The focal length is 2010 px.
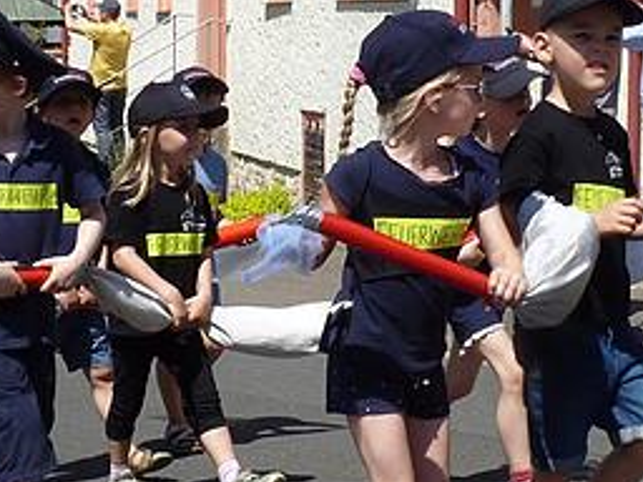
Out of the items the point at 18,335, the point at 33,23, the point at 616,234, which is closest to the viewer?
the point at 616,234

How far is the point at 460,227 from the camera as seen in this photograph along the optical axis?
16.7 ft

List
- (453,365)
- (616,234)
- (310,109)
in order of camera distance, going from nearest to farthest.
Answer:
1. (616,234)
2. (453,365)
3. (310,109)

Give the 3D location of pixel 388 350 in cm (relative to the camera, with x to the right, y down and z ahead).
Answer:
(16, 27, 494)

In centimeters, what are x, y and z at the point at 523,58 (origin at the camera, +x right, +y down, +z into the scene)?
(55, -49, 544)

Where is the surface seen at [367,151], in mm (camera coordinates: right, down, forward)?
(117, -225, 5086)

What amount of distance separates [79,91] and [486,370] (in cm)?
355

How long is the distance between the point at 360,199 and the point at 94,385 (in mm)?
3237

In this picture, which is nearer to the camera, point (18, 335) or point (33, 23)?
point (18, 335)

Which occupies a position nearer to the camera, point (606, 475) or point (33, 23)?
point (606, 475)

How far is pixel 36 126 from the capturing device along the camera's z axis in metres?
6.14

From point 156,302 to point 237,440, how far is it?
214cm

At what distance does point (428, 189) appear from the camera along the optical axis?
5.03 meters

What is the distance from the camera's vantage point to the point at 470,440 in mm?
8121

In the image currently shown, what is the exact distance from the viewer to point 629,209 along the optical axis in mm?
4705

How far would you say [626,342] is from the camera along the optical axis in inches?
202

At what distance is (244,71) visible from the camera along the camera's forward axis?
21501 millimetres

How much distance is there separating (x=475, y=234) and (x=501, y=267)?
462mm

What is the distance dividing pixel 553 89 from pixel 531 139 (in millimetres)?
295

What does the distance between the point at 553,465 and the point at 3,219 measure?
1.90 m

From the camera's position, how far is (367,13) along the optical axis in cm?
1766

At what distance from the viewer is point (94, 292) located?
20.3 ft

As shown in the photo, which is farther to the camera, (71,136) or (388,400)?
(71,136)
